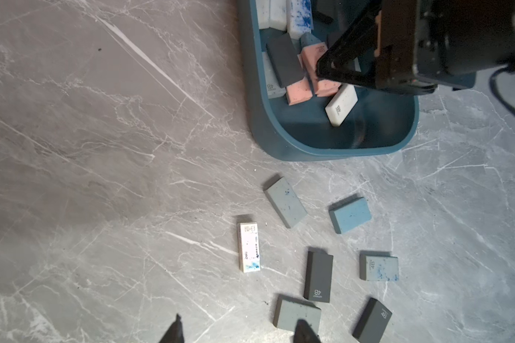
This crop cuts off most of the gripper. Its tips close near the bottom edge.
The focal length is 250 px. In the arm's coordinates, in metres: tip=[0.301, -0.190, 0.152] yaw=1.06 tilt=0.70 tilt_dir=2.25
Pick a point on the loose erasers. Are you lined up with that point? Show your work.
Loose erasers: pixel (318, 277)
Spot straight below the gripper: (196, 279)
Gap right in the picture ≈ 0.120 m
Gap up in the picture ≈ -0.001 m
Picture right, in the arm's axes = (cos(yaw), sin(yaw)) = (cos(1.06), sin(1.06)) = (0.489, 0.872)
Picture up, in the arm's axes = (-sin(yaw), cos(yaw)) = (-0.872, 0.489)
Move = gap right · picture right + gap up · picture up = 0.120 · (0.489, 0.872) + (-0.001) · (-0.872, 0.489) = (0.060, 0.104) m
Goal = tip + move = (0.301, -0.190) + (0.060, 0.104) = (0.361, -0.086) m
Distance to move = √(0.060² + 0.104²) = 0.120 m
Lined up (within 0.02 m)? 0.120 ≥ 0.02, so no
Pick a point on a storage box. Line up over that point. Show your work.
Storage box: pixel (316, 154)
Spot straight below the gripper: (196, 279)
Gap right in the picture ≈ 0.084 m
Gap up in the picture ≈ 0.098 m
Picture right, in the arm's axes = (cos(yaw), sin(yaw)) = (cos(1.06), sin(1.06)) = (0.489, 0.872)
Picture up, in the arm's axes = (-sin(yaw), cos(yaw)) = (-0.872, 0.489)
Move = gap right · picture right + gap up · picture up = 0.084 · (0.489, 0.872) + 0.098 · (-0.872, 0.489) = (-0.044, 0.121) m
Goal = tip + move = (0.301, -0.190) + (-0.044, 0.121) = (0.257, -0.069) m
Distance to move = √((-0.044)² + 0.121²) = 0.129 m
Lined up already (within 0.02 m)? 0.129 ≥ 0.02, so no
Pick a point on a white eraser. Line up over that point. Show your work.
White eraser: pixel (247, 248)
Spot straight below the gripper: (196, 279)
Gap right in the picture ≈ 0.045 m
Gap up in the picture ≈ 0.026 m
Picture right, in the arm's axes = (cos(yaw), sin(yaw)) = (cos(1.06), sin(1.06)) = (0.489, 0.872)
Picture up, in the arm's axes = (-sin(yaw), cos(yaw)) = (-0.872, 0.489)
Move = gap right · picture right + gap up · picture up = 0.045 · (0.489, 0.872) + 0.026 · (-0.872, 0.489) = (-0.001, 0.052) m
Goal = tip + move = (0.301, -0.190) + (-0.001, 0.052) = (0.300, -0.138) m
Distance to move = √((-0.001)² + 0.052²) = 0.052 m
Lined up already (within 0.02 m)? 0.052 ≥ 0.02, so no
